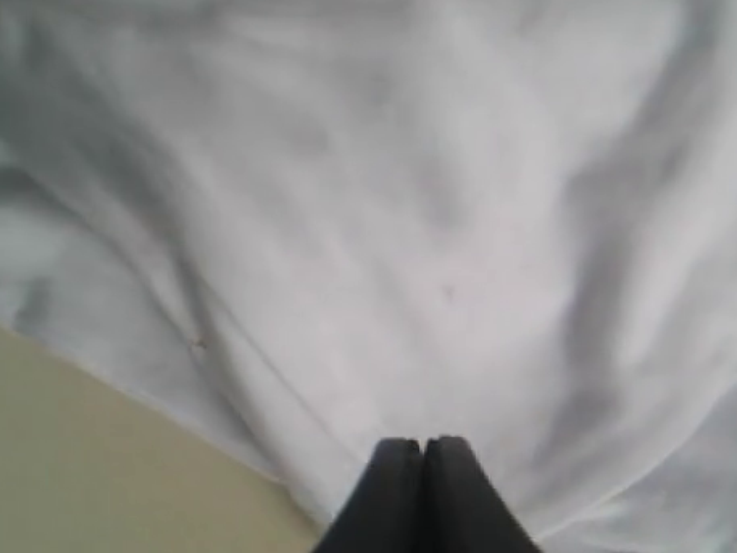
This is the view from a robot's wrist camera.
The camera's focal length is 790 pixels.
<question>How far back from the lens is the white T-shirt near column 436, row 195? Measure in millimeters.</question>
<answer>Roughly 189 millimeters.</answer>
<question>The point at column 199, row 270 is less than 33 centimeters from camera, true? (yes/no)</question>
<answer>yes</answer>
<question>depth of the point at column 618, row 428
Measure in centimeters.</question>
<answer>The point at column 618, row 428 sits about 20.2 centimeters away.</answer>
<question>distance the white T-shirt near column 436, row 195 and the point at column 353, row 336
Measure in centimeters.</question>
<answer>Looks like 3.9 centimeters.</answer>
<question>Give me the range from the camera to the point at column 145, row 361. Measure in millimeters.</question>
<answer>The camera is 208 millimeters from the point at column 145, row 361.</answer>
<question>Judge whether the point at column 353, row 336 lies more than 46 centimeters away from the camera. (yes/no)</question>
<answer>no</answer>
